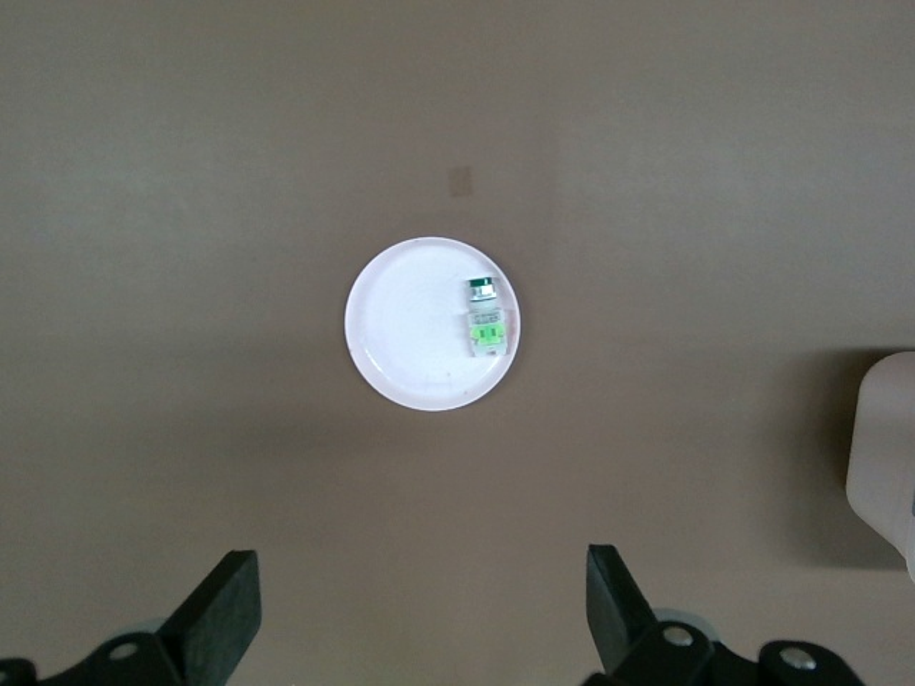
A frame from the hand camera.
How broad is the plate?
18.6 cm.
